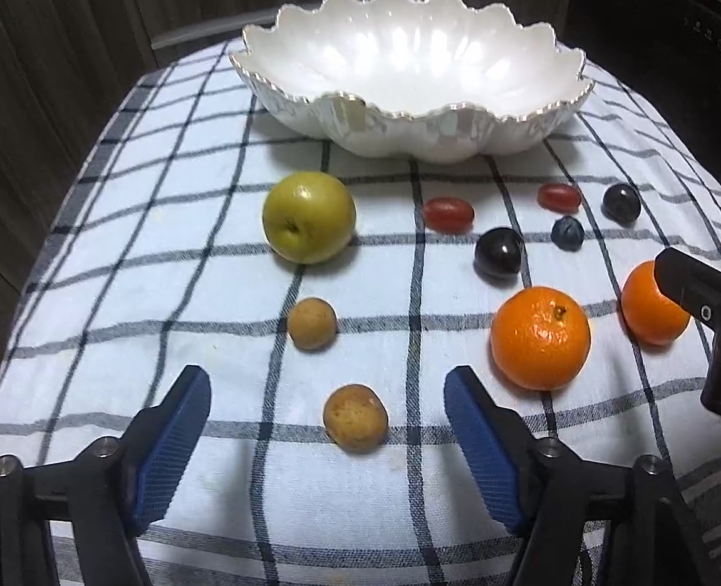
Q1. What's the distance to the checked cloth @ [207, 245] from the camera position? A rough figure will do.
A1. Roughly 8 inches

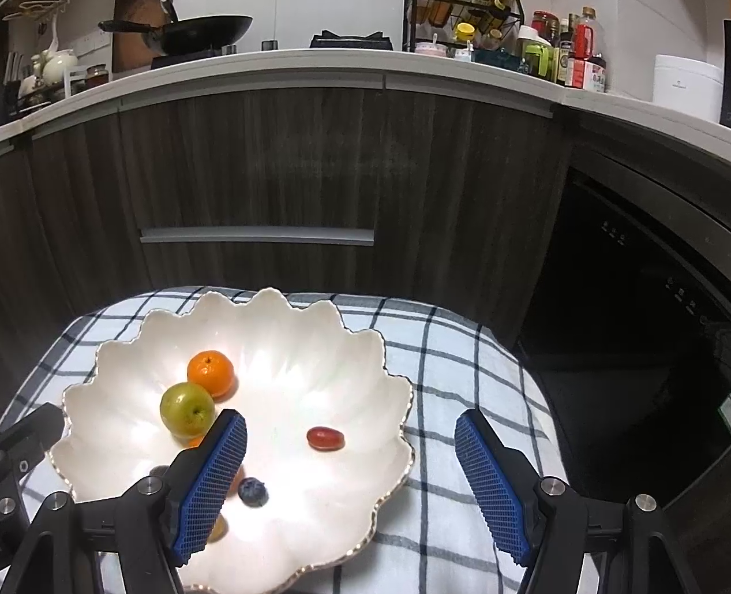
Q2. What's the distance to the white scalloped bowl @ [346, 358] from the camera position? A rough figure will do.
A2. Roughly 12 inches

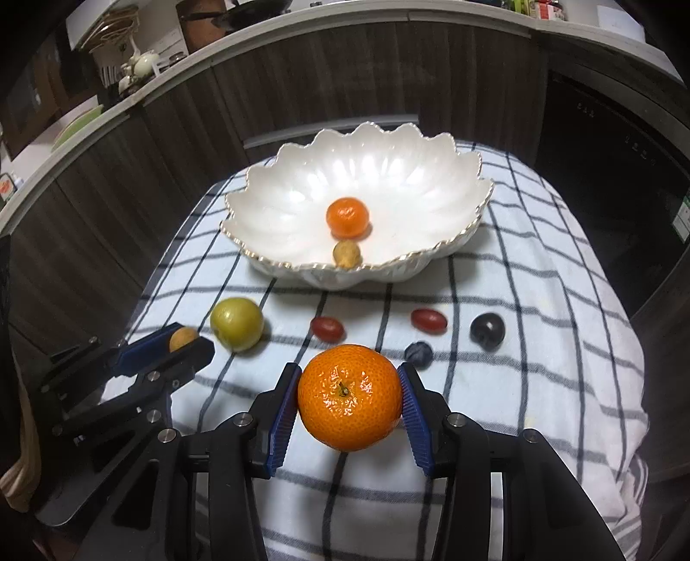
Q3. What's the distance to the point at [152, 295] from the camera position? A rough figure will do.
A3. Roughly 11 inches

